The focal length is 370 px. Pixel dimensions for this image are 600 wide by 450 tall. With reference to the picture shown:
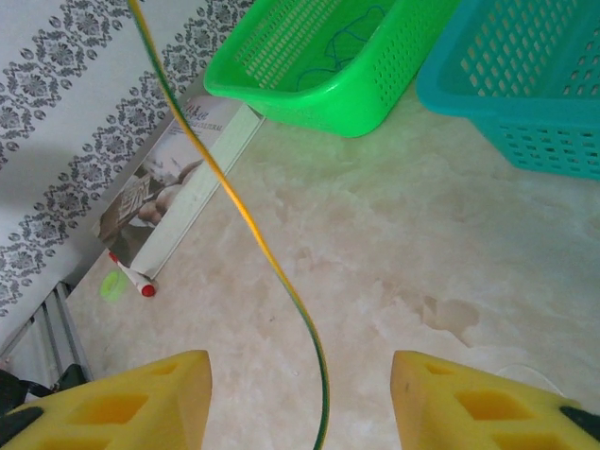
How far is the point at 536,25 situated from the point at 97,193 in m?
0.634

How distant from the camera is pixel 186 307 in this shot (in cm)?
41.3

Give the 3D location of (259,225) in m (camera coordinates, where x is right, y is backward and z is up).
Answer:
(-0.045, -0.416, -0.001)

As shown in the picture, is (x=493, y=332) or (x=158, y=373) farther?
(x=493, y=332)

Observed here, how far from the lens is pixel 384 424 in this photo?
24.4cm

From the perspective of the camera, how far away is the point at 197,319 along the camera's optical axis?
0.395 meters

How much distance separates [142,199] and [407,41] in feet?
1.279

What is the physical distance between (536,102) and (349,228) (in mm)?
188

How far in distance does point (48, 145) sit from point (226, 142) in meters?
0.295

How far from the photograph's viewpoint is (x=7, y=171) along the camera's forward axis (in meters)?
0.540

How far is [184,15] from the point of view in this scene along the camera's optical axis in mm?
621

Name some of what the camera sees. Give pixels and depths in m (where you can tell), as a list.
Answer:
- thin bluish strand (337, 64)
- marker (139, 284): 0.460 m

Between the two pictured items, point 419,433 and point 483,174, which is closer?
point 419,433

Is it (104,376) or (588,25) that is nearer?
(588,25)

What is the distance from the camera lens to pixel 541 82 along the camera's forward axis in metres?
0.290

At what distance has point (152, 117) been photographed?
643mm

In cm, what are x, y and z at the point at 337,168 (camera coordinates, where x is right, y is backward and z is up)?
(4.0, -39.3, 5.9)

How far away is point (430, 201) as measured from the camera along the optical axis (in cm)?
31.0
